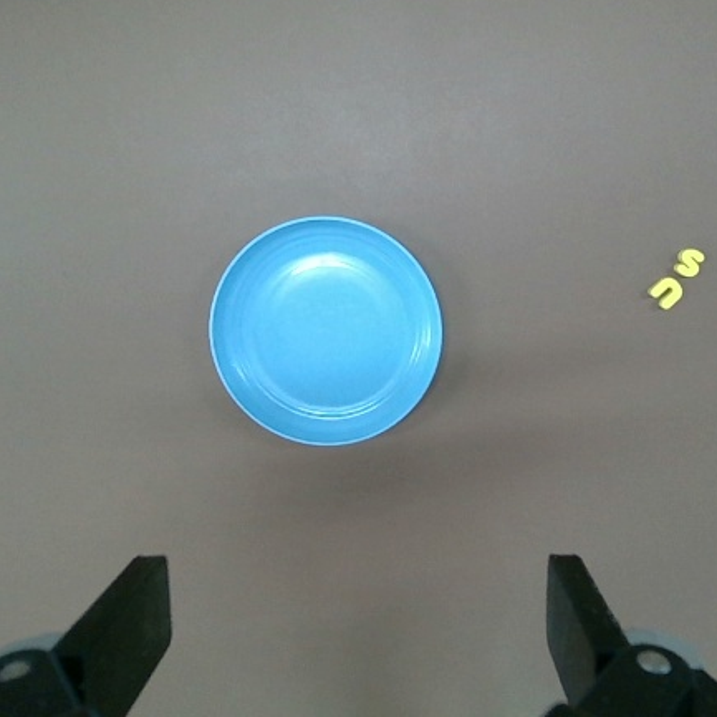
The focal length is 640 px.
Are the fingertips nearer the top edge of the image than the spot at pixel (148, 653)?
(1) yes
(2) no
1
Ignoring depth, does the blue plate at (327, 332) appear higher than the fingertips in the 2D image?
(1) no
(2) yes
2
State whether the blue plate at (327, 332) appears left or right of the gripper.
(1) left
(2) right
1
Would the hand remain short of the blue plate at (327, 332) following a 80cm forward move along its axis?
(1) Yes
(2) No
2
